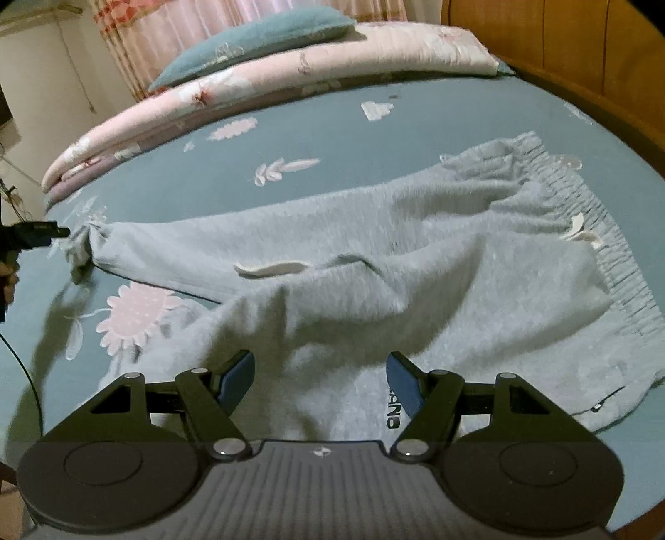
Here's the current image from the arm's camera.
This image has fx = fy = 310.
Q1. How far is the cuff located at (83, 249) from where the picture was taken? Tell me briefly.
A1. 417 millimetres or so.

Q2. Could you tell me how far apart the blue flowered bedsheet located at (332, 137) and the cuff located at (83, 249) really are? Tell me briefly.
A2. Straight line: 491 millimetres.

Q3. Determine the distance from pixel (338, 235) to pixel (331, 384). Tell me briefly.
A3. Best guess: 157 millimetres.

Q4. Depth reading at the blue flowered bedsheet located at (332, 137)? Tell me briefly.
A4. About 522 millimetres.

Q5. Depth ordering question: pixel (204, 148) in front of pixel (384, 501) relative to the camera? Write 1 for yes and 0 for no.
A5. 0

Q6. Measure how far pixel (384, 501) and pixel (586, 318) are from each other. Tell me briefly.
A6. roughly 244 millimetres

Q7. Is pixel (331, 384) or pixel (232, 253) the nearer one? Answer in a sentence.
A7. Pixel (331, 384) sits closer.

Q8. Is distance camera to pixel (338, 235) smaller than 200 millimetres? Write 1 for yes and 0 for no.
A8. 0

